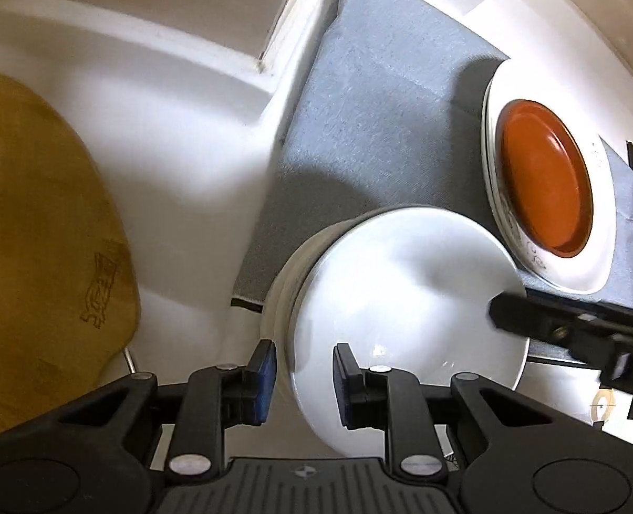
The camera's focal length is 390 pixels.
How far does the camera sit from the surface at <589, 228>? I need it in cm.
That's 33.6 centimetres.
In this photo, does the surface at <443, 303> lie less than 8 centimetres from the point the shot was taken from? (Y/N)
N
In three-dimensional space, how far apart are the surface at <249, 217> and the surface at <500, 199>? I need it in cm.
I'd say 18.3 centimetres.
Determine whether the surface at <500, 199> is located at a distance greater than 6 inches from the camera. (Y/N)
Y
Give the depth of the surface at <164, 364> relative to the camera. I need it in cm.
It's about 21.3 centimetres away.
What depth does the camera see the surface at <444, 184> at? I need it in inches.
Its depth is about 11.6 inches.
